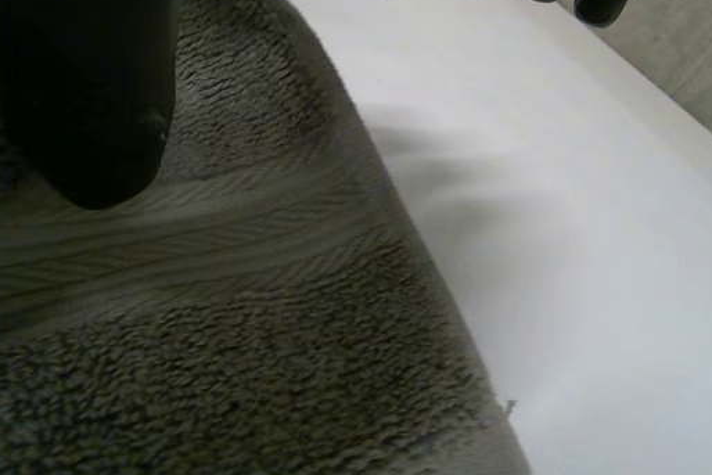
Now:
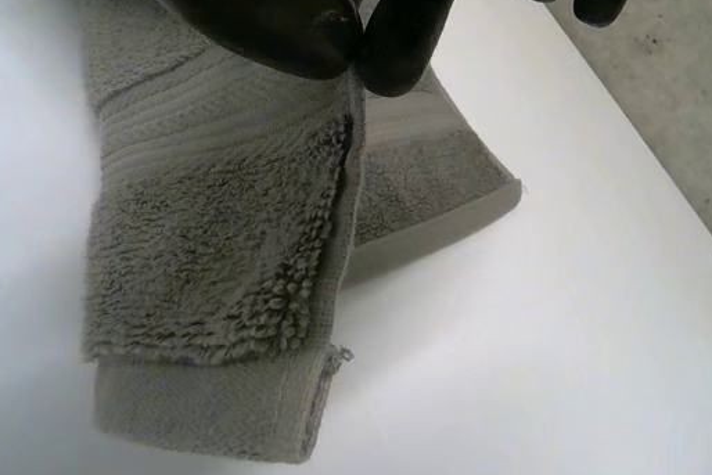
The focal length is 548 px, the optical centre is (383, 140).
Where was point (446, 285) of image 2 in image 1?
out of view
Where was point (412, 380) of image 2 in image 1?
out of view
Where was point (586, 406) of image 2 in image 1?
out of view
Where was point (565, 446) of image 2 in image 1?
out of view
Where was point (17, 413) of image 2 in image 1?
out of view
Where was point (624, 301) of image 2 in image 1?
out of view
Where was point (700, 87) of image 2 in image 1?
out of view
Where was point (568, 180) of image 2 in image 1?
out of view
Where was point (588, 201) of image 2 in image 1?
out of view
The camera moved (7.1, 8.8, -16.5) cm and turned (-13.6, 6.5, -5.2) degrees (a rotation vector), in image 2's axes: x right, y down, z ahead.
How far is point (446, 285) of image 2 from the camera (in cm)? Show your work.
Match in image 1: out of view, so can't triangulate
Depth ≈ 33.2 cm
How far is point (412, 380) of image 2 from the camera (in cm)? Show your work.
Match in image 1: out of view, so can't triangulate
Depth ≈ 28.6 cm
